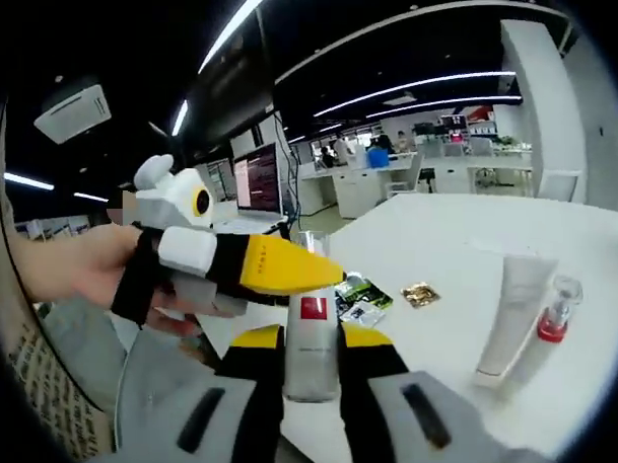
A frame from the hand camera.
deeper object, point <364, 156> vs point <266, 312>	point <364, 156>
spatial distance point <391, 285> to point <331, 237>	38.0 centimeters
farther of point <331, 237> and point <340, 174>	point <340, 174>
